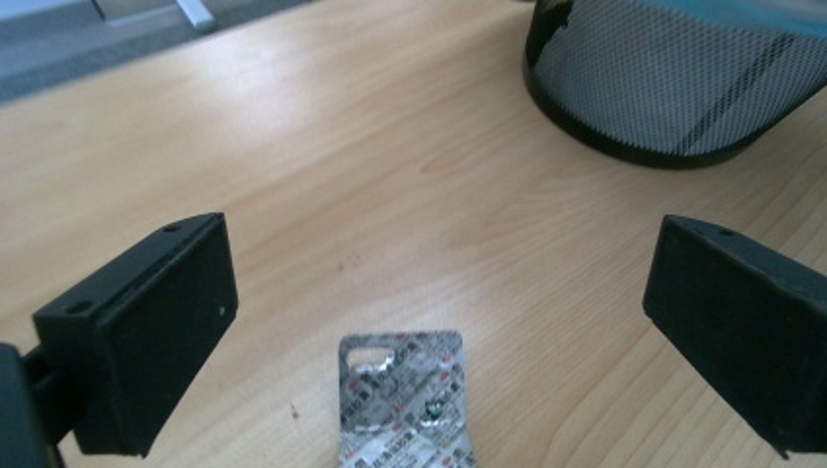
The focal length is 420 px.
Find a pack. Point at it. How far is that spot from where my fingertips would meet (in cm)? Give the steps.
Where the fingertips would meet: at (451, 241), depth ≈ 11.2 cm
Pack: at (408, 402), depth ≈ 19.2 cm
Ahead = object depth - fingertip depth = 19.2 - 11.2 = 8.0 cm
Right of the fingertips ≈ -1.2 cm
Down from the fingertips ≈ 7.4 cm
Distance = √(ahead² + right² + down²) = √(8.0² + (-1.2)² + 7.4²) = 11.0 cm
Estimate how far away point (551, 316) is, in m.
0.231
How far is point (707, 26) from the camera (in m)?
0.208
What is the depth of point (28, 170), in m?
0.262
